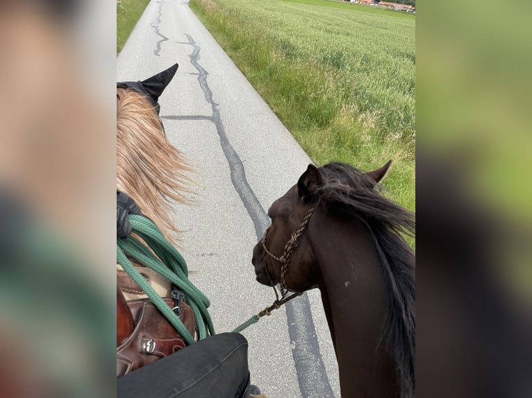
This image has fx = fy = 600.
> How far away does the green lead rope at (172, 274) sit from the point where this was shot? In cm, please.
About 159 cm
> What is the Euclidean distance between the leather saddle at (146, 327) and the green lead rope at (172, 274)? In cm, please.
About 15 cm
